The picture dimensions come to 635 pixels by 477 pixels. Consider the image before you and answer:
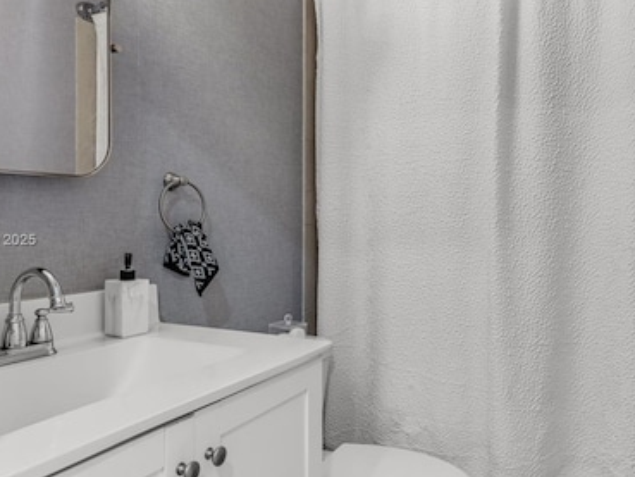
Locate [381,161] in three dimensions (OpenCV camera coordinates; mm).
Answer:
(206, -247, 1915)

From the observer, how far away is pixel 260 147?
1964 mm

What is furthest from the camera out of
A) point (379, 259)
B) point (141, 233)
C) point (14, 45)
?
point (379, 259)

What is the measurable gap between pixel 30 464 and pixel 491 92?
1.46 metres

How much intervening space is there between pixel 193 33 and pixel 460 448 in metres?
1.43

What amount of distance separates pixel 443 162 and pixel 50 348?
1153 millimetres

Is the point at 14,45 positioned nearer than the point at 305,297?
Yes

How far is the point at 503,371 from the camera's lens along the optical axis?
1.67 m

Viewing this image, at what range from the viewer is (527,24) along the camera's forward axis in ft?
5.45

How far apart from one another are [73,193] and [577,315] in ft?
4.33

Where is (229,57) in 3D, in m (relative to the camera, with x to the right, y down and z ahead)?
(-0.26, -0.54, 1.83)

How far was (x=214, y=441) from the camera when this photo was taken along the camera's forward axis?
3.17 ft

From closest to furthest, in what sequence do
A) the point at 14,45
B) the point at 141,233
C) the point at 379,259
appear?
the point at 14,45, the point at 141,233, the point at 379,259

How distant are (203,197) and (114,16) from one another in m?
0.51

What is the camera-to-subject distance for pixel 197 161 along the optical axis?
5.61 ft

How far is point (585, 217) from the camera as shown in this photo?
1608 mm

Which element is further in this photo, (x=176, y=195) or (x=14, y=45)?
(x=176, y=195)

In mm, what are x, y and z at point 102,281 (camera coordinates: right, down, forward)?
(-490, 99, 1433)

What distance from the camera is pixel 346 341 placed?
2.01 meters

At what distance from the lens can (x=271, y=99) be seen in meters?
2.02

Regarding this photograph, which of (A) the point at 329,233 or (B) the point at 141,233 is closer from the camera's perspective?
(B) the point at 141,233

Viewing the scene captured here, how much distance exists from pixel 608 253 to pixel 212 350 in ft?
3.50

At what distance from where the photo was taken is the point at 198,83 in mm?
1714
